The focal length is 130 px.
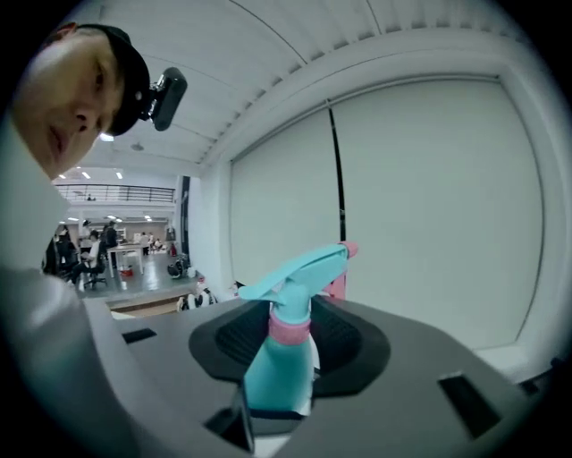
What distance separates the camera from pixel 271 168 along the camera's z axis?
146.3 centimetres

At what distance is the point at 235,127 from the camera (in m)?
1.50

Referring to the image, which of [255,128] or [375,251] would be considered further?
[255,128]

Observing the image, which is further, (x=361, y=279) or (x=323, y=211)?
(x=323, y=211)

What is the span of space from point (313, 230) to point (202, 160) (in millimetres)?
2771

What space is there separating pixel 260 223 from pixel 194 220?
2483mm

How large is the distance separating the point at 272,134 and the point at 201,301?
2.68m

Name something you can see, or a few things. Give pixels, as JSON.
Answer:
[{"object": "pink collar", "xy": [289, 329]}]

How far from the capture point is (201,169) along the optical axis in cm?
253.9

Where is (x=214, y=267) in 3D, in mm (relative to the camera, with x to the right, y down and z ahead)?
(-1357, 694, 2196)

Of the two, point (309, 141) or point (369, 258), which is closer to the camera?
point (369, 258)

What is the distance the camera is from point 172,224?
4765 millimetres

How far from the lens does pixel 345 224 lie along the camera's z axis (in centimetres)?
97.4

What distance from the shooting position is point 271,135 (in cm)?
142.6

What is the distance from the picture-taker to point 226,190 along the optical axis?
2.06m

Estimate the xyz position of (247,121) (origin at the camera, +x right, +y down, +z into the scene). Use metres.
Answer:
(-0.515, -1.319, 1.343)

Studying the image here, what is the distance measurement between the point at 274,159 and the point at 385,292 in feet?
5.34

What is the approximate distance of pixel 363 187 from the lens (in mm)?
876
